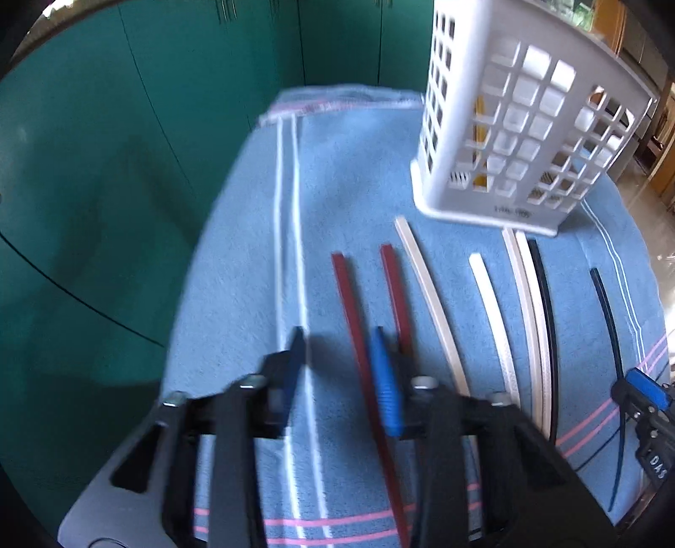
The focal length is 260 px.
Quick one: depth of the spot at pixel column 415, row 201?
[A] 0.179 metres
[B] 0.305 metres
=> [A] 0.179 metres
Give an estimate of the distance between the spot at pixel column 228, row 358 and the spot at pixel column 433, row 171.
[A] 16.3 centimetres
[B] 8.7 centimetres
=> [A] 16.3 centimetres
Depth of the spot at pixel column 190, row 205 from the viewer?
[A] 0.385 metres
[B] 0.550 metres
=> [B] 0.550 metres
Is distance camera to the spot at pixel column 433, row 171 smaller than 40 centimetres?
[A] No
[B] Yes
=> [B] Yes
